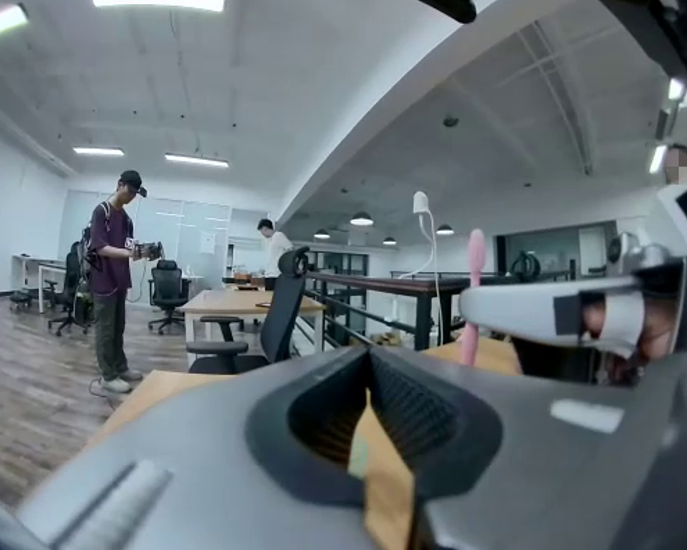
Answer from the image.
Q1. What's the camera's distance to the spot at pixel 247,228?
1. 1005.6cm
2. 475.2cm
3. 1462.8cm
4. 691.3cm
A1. 2

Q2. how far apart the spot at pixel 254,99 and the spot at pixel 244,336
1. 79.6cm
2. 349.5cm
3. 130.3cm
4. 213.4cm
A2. 2

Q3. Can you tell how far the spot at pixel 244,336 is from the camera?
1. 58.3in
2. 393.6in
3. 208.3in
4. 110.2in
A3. 4

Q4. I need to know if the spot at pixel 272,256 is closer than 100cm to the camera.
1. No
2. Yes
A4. 1

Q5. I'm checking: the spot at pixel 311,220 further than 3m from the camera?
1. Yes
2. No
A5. 1

